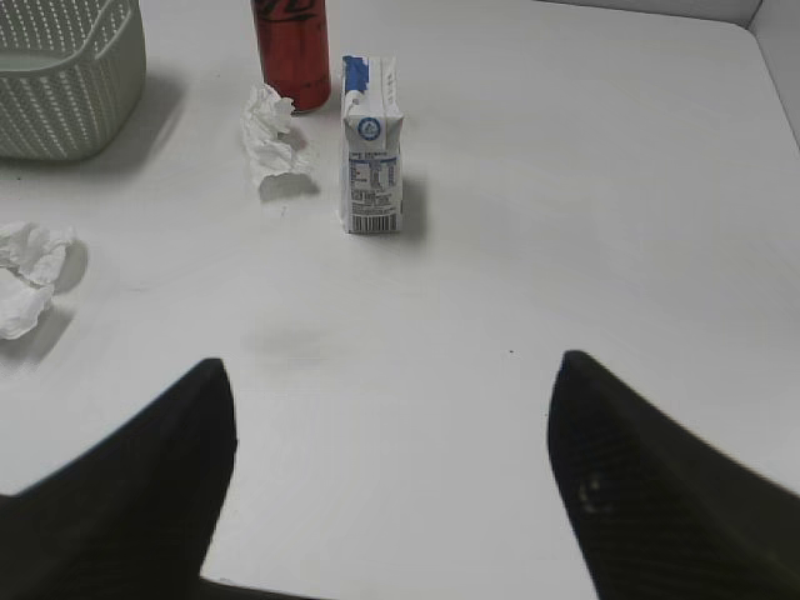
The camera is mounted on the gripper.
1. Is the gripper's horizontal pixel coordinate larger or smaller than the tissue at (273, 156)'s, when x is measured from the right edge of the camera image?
smaller
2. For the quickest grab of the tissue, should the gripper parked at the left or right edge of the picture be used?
left
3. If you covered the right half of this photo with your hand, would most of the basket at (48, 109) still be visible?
yes
